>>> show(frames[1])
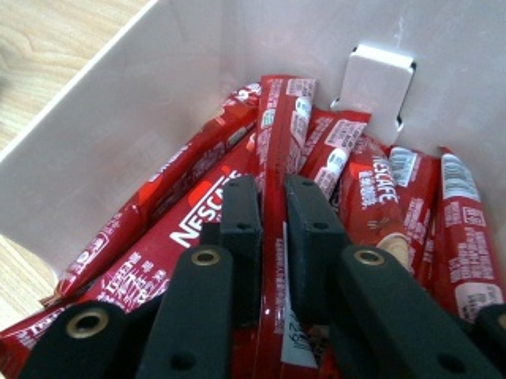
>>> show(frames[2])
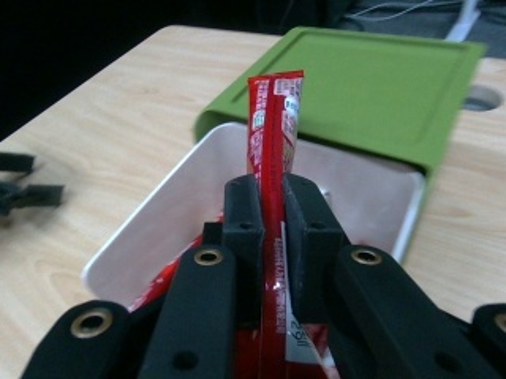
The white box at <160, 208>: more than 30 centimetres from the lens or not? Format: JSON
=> {"estimate": false}
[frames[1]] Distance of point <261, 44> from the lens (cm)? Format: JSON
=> {"estimate_cm": 15.8}
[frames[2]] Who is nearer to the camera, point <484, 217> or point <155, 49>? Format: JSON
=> {"estimate": "point <484, 217>"}
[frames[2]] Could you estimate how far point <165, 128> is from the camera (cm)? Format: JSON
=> {"estimate_cm": 44.1}
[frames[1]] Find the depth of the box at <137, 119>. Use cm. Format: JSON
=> {"estimate_cm": 12.1}
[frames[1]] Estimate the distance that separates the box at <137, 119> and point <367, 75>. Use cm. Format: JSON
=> {"estimate_cm": 9.5}
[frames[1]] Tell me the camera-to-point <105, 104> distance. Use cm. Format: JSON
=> {"estimate_cm": 10.6}
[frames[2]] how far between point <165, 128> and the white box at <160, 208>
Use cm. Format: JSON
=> {"estimate_cm": 25.8}
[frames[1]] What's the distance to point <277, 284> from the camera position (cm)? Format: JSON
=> {"estimate_cm": 8.3}
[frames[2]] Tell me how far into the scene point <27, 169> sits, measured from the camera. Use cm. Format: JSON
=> {"estimate_cm": 42.1}
